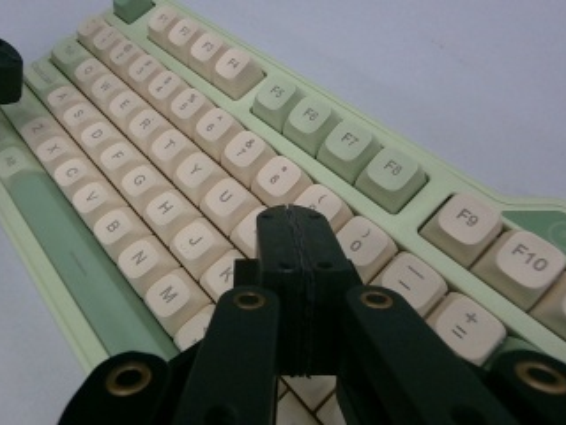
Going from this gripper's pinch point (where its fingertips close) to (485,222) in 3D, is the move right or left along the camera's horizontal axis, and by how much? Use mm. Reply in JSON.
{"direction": "right", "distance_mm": 61}

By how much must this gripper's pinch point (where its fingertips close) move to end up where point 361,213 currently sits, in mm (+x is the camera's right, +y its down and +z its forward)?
(27, -6, 24)

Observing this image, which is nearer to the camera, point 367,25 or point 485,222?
point 485,222

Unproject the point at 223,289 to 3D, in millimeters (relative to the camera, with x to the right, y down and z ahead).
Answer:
(-20, 25, 126)

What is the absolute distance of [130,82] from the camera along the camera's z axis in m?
0.185

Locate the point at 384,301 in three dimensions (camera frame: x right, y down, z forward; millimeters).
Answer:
(18, 16, 71)

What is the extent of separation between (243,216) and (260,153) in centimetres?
2.6

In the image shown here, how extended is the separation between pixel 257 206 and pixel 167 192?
0.037 m

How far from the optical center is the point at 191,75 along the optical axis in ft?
0.597

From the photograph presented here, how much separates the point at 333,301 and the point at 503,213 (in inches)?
3.28

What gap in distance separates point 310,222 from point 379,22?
0.186m

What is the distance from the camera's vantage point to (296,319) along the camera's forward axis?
0.076m

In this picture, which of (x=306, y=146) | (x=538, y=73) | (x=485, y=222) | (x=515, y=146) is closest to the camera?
(x=485, y=222)

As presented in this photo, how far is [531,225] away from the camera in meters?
0.127

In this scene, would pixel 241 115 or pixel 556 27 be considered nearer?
pixel 241 115

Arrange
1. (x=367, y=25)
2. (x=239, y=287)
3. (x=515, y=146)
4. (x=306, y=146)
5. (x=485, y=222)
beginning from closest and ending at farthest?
(x=239, y=287)
(x=485, y=222)
(x=306, y=146)
(x=515, y=146)
(x=367, y=25)

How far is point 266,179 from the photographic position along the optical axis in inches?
5.58

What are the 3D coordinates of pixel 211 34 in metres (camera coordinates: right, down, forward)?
(-0.034, -0.085, 0.181)

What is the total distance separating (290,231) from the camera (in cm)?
9.1

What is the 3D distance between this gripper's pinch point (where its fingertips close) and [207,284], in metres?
0.035

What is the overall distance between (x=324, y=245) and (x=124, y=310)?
80mm

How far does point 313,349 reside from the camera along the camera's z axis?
0.077 meters

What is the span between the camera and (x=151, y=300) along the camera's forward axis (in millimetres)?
127

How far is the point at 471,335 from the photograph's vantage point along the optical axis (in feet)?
0.356

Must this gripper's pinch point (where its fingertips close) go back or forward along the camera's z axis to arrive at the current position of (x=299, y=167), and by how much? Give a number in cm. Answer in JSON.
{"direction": "forward", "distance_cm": 3.1}
